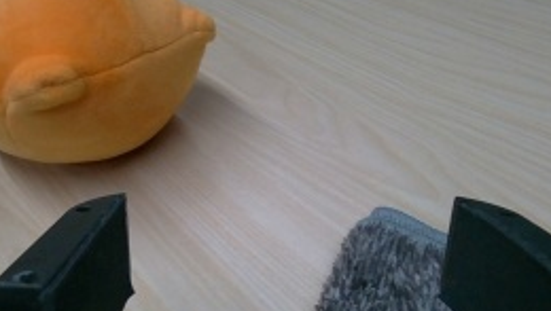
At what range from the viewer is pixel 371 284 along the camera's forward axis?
16.9cm

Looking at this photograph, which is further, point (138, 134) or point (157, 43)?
point (138, 134)

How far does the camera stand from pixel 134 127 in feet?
0.709

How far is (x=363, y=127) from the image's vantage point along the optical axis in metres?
0.267

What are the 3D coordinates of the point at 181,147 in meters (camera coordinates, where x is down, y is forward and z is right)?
(-0.005, 0.256, -0.053)

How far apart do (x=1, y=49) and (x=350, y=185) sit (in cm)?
16.6

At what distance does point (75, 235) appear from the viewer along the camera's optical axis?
76 millimetres

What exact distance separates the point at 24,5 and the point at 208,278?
0.134 meters

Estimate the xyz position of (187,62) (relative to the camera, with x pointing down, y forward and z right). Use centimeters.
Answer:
(-4.4, 22.1, -4.2)

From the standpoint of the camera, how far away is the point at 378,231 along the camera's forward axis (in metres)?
0.183

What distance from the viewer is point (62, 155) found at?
0.689ft

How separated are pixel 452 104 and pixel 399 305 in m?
0.158

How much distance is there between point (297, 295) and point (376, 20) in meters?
0.261

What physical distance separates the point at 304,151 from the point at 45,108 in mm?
130

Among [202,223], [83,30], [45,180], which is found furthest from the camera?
[45,180]

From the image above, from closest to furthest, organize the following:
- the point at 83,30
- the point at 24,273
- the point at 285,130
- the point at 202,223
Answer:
the point at 24,273, the point at 83,30, the point at 202,223, the point at 285,130

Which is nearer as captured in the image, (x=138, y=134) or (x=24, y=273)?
(x=24, y=273)

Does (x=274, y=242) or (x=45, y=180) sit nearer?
(x=274, y=242)

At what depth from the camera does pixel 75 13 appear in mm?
185

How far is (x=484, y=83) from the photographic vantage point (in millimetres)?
301

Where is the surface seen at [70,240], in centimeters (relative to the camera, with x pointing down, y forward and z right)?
(1.4, 7.4, -3.4)

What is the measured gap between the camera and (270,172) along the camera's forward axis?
0.782ft

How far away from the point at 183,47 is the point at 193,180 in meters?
0.066
